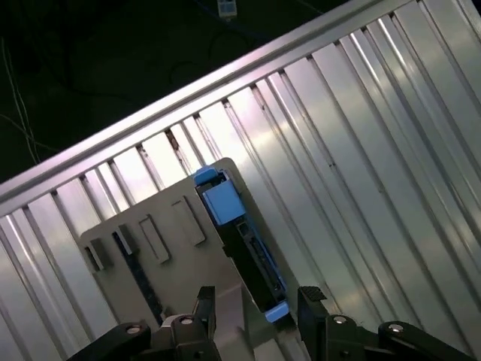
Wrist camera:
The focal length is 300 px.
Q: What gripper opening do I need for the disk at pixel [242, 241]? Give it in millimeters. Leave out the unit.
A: 26
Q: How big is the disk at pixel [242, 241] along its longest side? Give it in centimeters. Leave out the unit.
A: 11.3
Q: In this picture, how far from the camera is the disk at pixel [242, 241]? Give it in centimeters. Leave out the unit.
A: 20.9
